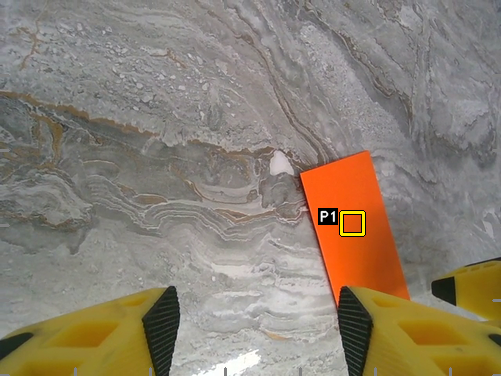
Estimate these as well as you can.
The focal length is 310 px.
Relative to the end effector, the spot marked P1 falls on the right.
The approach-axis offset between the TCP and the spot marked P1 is 14 cm.
